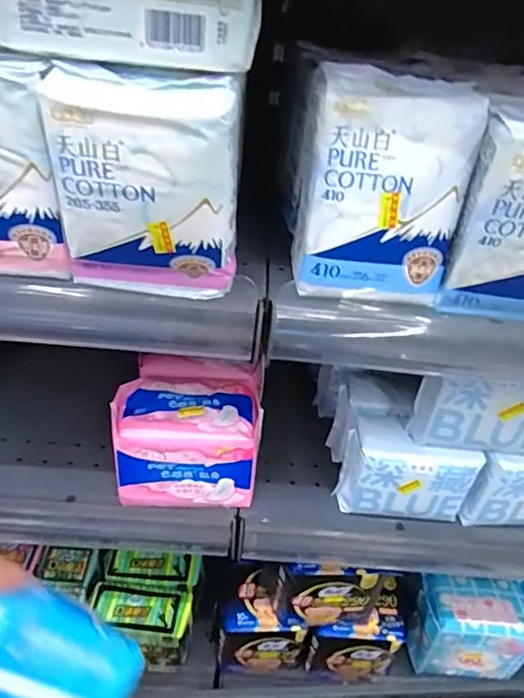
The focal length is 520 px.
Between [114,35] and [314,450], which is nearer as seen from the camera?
[114,35]

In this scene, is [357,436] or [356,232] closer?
[356,232]

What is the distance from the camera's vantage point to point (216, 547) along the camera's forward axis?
494 mm

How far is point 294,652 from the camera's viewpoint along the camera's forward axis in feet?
2.115

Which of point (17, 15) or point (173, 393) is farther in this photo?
point (173, 393)

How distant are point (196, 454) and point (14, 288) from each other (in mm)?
200

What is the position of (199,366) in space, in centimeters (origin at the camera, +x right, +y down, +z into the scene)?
(-6.2, 1.8, 51.7)

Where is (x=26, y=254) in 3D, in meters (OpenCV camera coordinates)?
(-0.148, -0.059, 0.327)

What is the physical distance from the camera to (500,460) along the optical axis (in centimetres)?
45.0

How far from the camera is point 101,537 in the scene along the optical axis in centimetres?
49.1

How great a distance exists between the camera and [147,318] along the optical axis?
1.142 feet

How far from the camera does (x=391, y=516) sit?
0.489 m

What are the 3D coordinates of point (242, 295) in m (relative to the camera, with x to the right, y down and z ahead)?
(-0.013, -0.035, 0.345)

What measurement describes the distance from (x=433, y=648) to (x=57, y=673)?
507mm

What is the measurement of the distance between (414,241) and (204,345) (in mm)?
152

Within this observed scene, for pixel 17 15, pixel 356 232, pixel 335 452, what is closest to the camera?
pixel 17 15

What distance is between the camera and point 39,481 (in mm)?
497

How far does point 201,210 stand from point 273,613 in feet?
1.726

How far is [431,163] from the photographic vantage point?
302 mm

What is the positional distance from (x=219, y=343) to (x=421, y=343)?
0.460ft

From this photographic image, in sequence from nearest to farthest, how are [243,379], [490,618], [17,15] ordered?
1. [17,15]
2. [243,379]
3. [490,618]

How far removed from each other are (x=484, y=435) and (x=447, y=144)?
245mm

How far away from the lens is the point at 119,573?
2.190 feet
